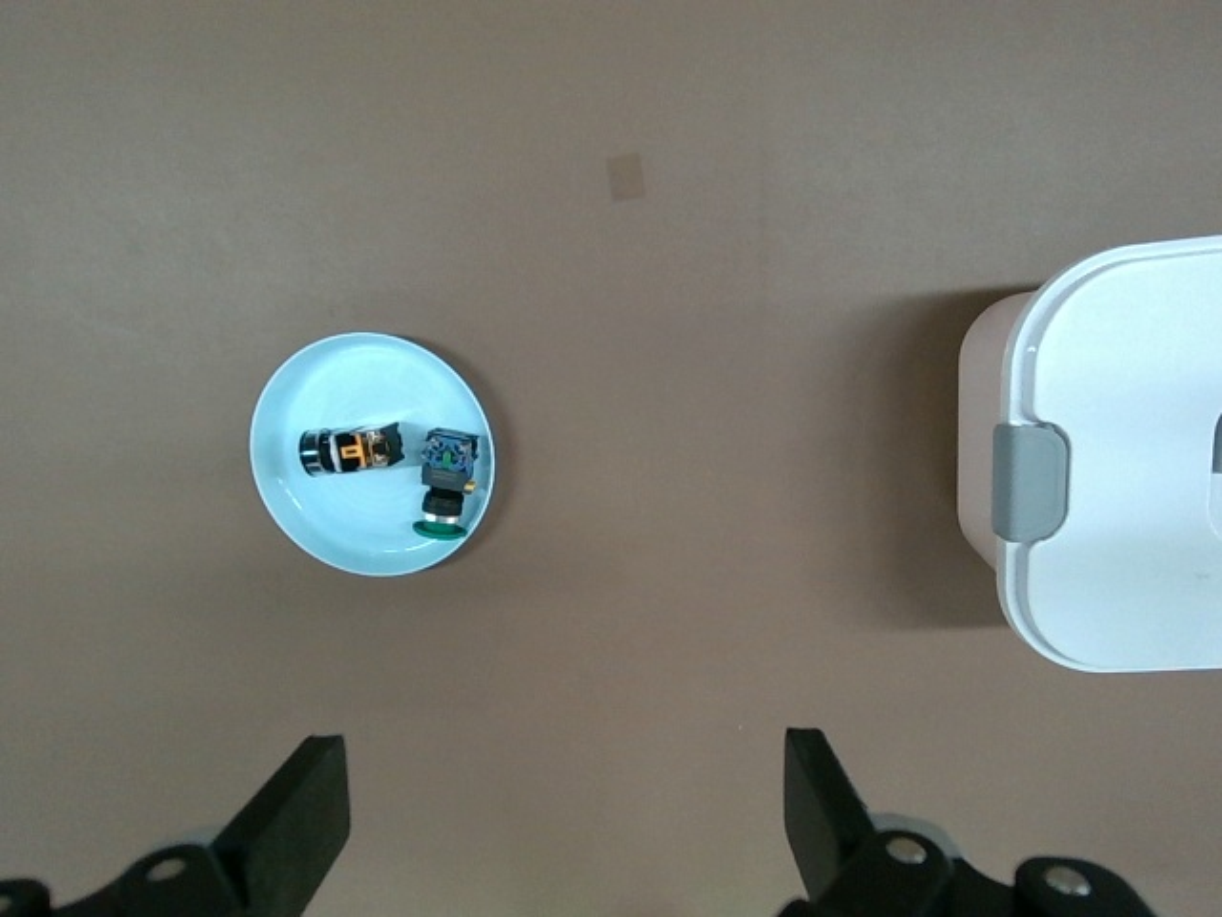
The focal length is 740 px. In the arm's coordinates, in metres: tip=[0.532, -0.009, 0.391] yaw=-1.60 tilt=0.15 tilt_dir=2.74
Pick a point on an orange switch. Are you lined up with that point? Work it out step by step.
Orange switch: pixel (348, 449)
Going straight down, the gripper lands at: (631, 431)
Gap right in the image ≈ -0.201 m
Gap up in the image ≈ -0.005 m
Image right, in the arm's axes = (cos(yaw), sin(yaw)) = (cos(-1.60), sin(-1.60)) = (-0.029, -1.000)
Image up, in the arm's axes = (-sin(yaw), cos(yaw)) = (1.000, -0.029)
Move = gap right × image right + gap up × image up = -0.201 × (-0.029, -1.000) + (-0.005) × (1.000, -0.029) = (0.001, 0.201) m
Target = tip + move = (0.532, -0.009) + (0.001, 0.201) = (0.533, 0.192) m
Length of the move = √(0.001² + 0.201²) = 0.201 m
Lined up (within 0.02 m)? 0.201 ≥ 0.02, so no
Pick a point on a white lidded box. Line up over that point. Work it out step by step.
White lidded box: pixel (1127, 505)
Going straight down, the gripper lands at: (631, 431)
Gap right in the image ≈ 0.272 m
Gap up in the image ≈ -0.016 m
Image right, in the arm's axes = (cos(yaw), sin(yaw)) = (cos(-1.60), sin(-1.60)) = (-0.029, -1.000)
Image up, in the arm's axes = (-sin(yaw), cos(yaw)) = (1.000, -0.029)
Move = gap right × image right + gap up × image up = 0.272 × (-0.029, -1.000) + (-0.016) × (1.000, -0.029) = (-0.024, -0.272) m
Target = tip + move = (0.532, -0.009) + (-0.024, -0.272) = (0.508, -0.281) m
Length of the move = √((-0.024)² + (-0.272)²) = 0.273 m
Lined up already (within 0.02 m)? 0.273 ≥ 0.02, so no
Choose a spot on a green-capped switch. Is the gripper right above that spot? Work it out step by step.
Green-capped switch: pixel (443, 490)
Going straight down, the gripper lands at: (631, 431)
Gap right in the image ≈ -0.137 m
Gap up in the image ≈ -0.037 m
Image right, in the arm's axes = (cos(yaw), sin(yaw)) = (cos(-1.60), sin(-1.60)) = (-0.029, -1.000)
Image up, in the arm's axes = (-sin(yaw), cos(yaw)) = (1.000, -0.029)
Move = gap right × image right + gap up × image up = -0.137 × (-0.029, -1.000) + (-0.037) × (1.000, -0.029) = (-0.033, 0.138) m
Target = tip + move = (0.532, -0.009) + (-0.033, 0.138) = (0.499, 0.129) m
Length of the move = √((-0.033)² + 0.138²) = 0.142 m
Lined up (within 0.02 m)? 0.142 ≥ 0.02, so no
